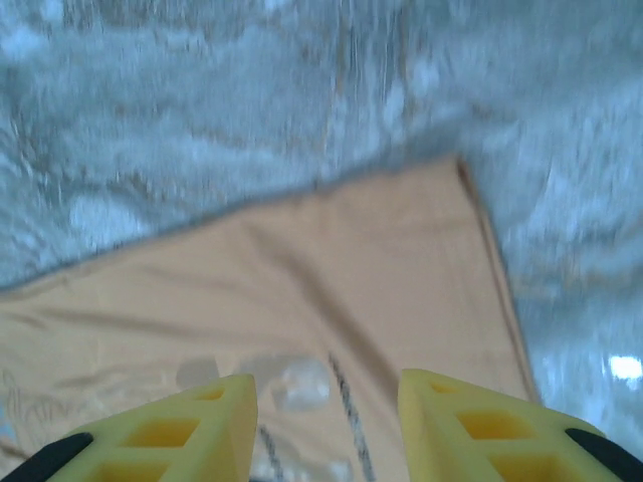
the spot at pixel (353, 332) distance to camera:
0.197 m
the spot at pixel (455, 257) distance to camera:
0.171 m
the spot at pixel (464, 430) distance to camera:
0.064 m
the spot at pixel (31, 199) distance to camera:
0.252 m
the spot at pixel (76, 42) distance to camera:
0.210 m
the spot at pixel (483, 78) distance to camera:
0.150 m
